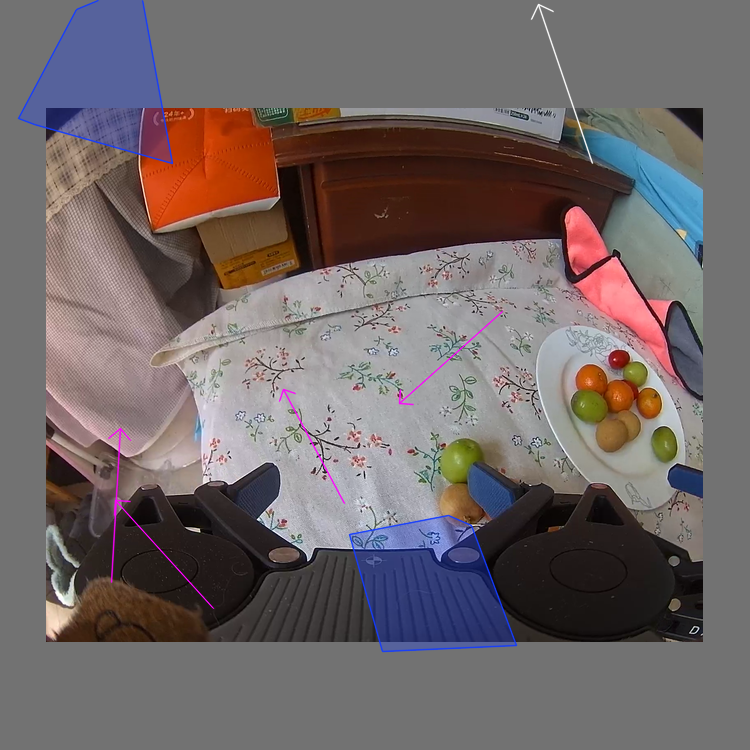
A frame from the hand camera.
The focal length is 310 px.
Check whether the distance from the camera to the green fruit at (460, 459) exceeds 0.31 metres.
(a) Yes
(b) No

b

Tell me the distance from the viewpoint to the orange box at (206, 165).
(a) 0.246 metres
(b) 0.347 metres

a

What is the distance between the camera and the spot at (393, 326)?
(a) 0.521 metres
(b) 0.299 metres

b

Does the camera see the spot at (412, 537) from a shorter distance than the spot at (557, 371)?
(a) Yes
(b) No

a

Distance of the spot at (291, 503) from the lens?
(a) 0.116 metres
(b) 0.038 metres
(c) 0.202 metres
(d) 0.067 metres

c

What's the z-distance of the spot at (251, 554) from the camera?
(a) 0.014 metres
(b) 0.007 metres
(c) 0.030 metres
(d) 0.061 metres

d

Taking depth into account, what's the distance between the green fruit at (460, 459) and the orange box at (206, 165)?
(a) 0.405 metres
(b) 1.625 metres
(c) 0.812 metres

a

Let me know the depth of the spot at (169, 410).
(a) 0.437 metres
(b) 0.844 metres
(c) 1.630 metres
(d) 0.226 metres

a

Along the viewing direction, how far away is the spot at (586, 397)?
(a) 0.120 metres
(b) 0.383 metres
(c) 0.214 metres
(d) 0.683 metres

c

